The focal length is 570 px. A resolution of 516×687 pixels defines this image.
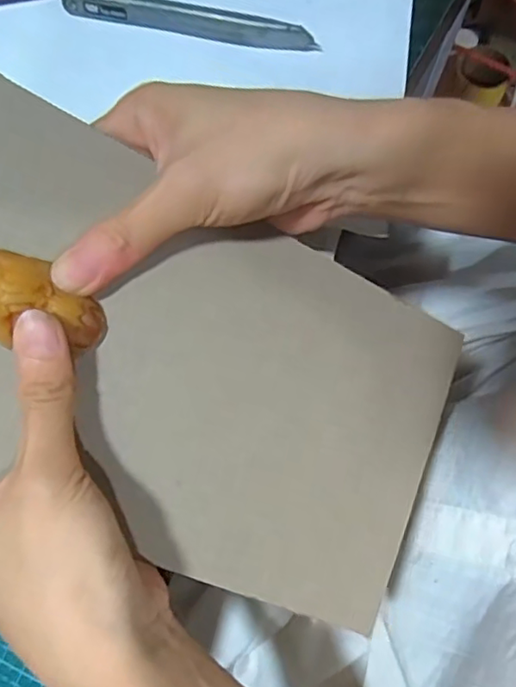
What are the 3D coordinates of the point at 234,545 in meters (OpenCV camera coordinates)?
(-0.009, 0.081, 0.226)

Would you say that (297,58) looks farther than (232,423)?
Yes

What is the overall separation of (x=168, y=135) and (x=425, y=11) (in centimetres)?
22.1

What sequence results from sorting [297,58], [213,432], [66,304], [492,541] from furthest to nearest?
1. [297,58]
2. [492,541]
3. [213,432]
4. [66,304]

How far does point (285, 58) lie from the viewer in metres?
0.330

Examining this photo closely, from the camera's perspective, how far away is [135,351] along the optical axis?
219 millimetres

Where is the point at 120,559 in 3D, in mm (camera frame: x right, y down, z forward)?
(-45, 71, 183)

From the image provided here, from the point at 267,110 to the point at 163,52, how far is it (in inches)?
6.70

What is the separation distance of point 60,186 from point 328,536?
0.587 ft

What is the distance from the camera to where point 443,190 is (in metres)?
0.243

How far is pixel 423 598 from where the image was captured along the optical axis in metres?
0.310

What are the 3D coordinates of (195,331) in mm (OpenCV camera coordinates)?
(-25, -5, 228)

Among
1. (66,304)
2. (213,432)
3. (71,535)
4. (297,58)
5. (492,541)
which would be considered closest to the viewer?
(71,535)

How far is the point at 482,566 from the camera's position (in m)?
0.294

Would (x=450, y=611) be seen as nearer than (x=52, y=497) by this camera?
No

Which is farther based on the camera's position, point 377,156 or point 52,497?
point 377,156

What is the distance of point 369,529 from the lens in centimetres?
25.0

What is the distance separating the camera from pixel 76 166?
218mm

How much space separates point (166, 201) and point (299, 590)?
6.48 inches

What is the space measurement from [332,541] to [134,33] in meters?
0.299

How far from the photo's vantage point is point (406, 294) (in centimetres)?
49.9

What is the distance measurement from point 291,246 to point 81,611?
16.3cm

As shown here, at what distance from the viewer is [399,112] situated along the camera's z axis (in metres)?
0.218
